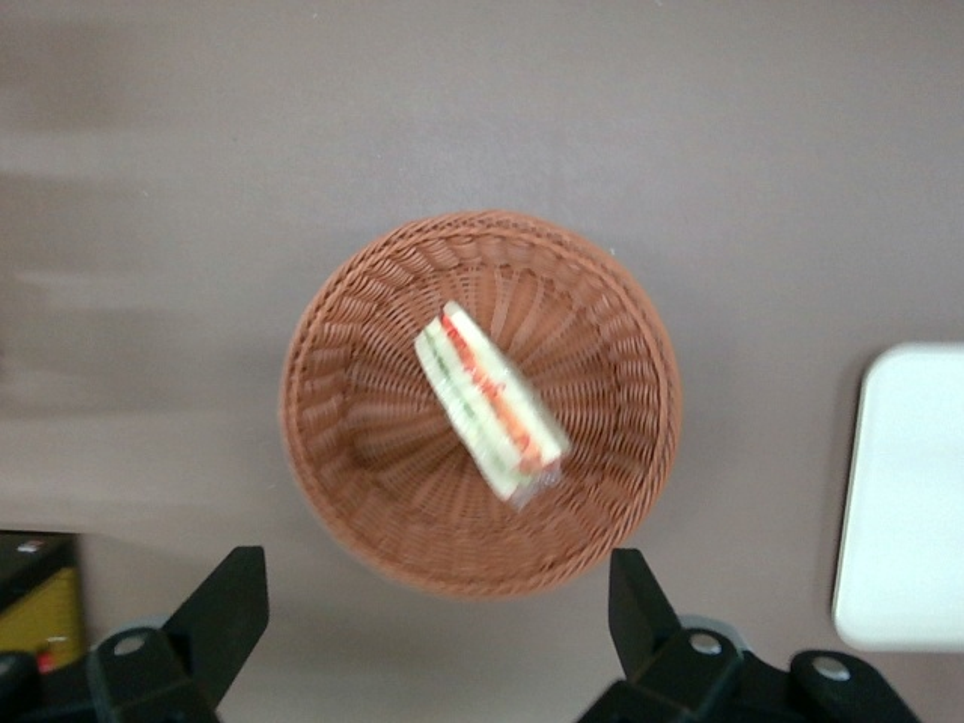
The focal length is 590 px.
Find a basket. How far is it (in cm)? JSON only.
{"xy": [386, 473], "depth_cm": 48.0}
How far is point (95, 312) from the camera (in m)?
0.470
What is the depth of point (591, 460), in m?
0.477
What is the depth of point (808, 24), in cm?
43.1
